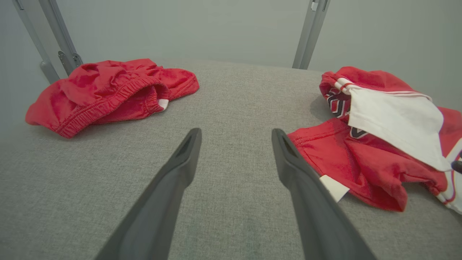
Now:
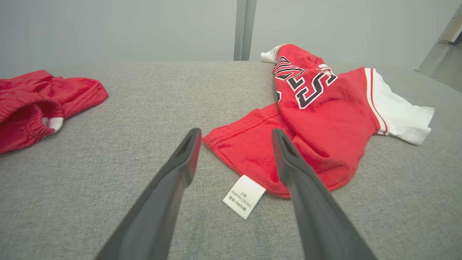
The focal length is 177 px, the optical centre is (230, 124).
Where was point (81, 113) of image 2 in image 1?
[179, 98]
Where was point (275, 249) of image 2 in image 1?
hidden
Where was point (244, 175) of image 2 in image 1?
[325, 175]
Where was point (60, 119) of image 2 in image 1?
[167, 101]
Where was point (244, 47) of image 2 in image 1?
[305, 58]
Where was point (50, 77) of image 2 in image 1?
[155, 65]
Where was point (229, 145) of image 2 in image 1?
[311, 146]
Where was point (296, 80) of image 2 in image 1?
moved
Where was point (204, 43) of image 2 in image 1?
[266, 49]
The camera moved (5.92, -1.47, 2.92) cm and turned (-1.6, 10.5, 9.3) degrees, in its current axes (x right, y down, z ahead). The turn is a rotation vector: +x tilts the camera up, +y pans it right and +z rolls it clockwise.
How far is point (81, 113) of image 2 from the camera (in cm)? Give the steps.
Same point in image 1: (179, 98)
Lens distortion: too large to triangulate
Depth by eye ~ 21.8 cm
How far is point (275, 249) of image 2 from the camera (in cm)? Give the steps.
Same point in image 1: hidden, so can't triangulate
Depth by eye ~ 13.2 cm
